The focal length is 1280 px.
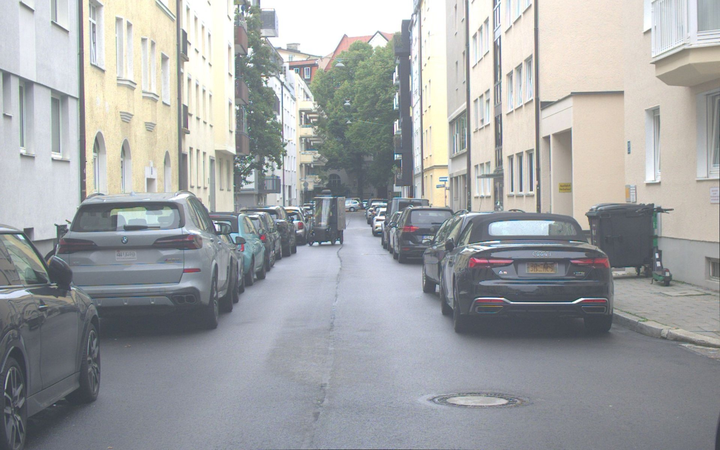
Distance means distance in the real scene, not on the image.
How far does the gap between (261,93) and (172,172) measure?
30789 millimetres

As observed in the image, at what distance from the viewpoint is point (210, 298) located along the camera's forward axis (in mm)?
15555

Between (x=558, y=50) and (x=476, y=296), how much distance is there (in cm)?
2262

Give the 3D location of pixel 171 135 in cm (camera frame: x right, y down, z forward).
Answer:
(-606, -277, 4190)

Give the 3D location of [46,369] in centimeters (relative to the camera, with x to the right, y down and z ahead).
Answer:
(-174, 83, 719)

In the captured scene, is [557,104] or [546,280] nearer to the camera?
[546,280]

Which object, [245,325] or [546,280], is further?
[245,325]

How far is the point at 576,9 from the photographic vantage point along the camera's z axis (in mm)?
35803

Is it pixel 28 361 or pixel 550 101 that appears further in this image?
pixel 550 101

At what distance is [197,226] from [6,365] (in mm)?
8610

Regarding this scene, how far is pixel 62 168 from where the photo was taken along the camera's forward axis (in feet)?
85.4

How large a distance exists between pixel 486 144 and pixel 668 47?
3493 centimetres

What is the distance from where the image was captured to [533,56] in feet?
131

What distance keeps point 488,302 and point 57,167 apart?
1412 centimetres

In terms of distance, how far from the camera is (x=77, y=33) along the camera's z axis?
27.8 meters

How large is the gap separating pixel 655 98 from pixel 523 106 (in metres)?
19.8

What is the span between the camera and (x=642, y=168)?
25099 mm

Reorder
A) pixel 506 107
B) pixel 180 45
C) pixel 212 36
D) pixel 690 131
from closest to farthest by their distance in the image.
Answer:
pixel 690 131 < pixel 180 45 < pixel 506 107 < pixel 212 36

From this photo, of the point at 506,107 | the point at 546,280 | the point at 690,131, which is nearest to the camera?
the point at 546,280

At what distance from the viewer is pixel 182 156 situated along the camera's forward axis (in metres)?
44.8

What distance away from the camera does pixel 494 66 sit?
51.1 meters

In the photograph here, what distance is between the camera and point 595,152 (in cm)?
3095

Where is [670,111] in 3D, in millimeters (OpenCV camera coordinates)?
(5743, -1989, 23603)
